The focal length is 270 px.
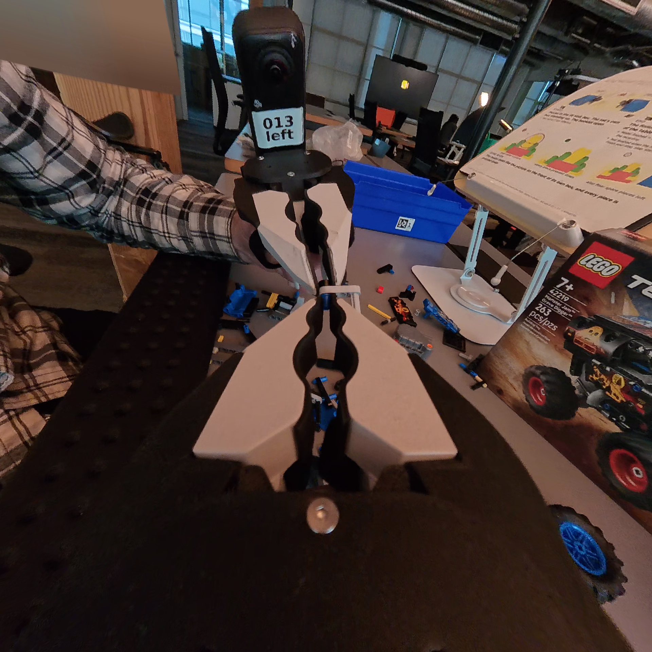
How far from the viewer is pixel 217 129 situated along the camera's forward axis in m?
2.04

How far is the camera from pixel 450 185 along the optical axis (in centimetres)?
244.3

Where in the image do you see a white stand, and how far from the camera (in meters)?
[469,296], 0.489 meters

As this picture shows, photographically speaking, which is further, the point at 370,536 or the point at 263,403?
the point at 263,403

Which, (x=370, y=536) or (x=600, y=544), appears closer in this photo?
(x=370, y=536)

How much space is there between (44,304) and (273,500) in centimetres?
166.3

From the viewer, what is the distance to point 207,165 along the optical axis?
325.6cm

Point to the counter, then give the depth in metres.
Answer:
(388,254), 0.583 metres

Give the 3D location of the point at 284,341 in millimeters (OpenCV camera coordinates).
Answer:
(-15, 6, 100)

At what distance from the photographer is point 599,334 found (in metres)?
0.24

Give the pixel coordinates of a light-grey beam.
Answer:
[340, 290]

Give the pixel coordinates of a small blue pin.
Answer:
(325, 302)

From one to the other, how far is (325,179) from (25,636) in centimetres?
24.2

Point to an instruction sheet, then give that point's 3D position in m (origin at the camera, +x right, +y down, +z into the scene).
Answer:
(564, 148), at (0.331, -0.247, 0.380)

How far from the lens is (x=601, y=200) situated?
30.8 cm

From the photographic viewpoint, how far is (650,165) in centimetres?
30.0

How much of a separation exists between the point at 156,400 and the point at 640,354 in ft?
1.28

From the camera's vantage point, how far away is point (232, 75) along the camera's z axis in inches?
189.74

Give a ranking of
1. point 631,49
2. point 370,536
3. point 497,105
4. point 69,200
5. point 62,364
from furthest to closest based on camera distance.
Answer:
point 631,49
point 497,105
point 69,200
point 62,364
point 370,536

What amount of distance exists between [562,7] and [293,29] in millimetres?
7685

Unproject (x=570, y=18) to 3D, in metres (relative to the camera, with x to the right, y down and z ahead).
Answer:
(4.093, -5.144, 4.576)

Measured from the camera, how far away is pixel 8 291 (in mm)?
275
